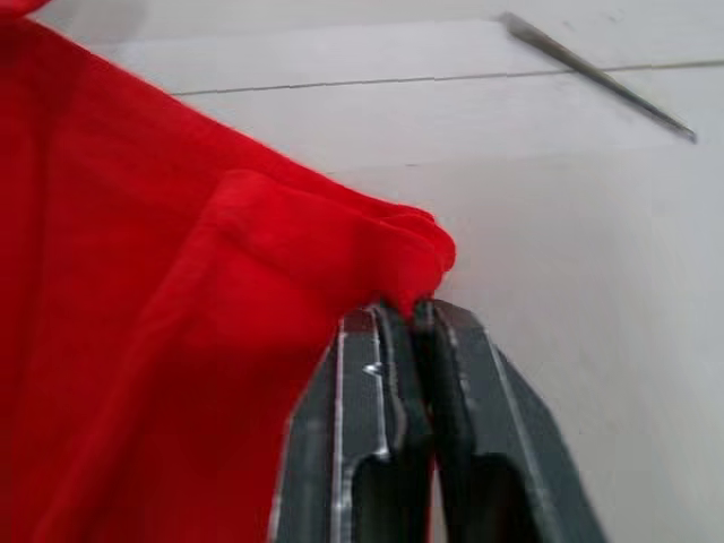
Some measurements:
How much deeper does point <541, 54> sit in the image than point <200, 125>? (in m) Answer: 0.024 m
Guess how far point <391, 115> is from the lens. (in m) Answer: 0.138 m
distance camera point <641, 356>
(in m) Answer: 0.102 m
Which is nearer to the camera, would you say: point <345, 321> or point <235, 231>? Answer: point <345, 321>
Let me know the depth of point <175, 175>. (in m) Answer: 0.116 m
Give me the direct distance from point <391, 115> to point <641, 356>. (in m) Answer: 0.096 m
